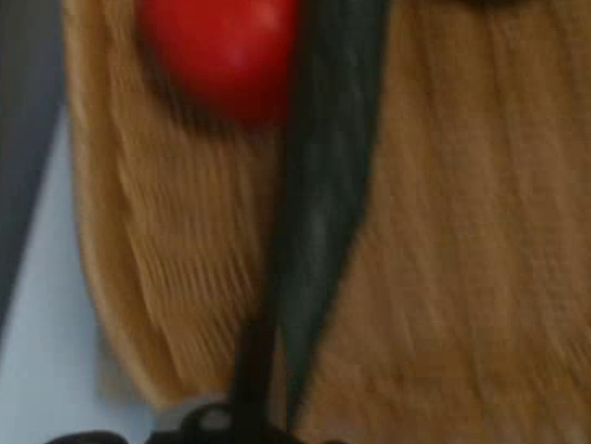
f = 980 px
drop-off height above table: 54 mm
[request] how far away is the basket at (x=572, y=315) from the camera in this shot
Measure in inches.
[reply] Depth: 14.9 inches.
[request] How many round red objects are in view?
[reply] Just one
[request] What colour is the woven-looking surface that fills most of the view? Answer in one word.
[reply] Brown
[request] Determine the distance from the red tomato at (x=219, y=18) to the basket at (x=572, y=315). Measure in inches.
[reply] My estimate is 6.9 inches.
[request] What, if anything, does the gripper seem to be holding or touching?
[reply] It seems to be touching a long dark green object that narrows to a point.
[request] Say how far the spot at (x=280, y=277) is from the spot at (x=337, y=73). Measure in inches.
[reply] That's roughly 2.9 inches.
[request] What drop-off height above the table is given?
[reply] The drop-off height given is 54 mm.
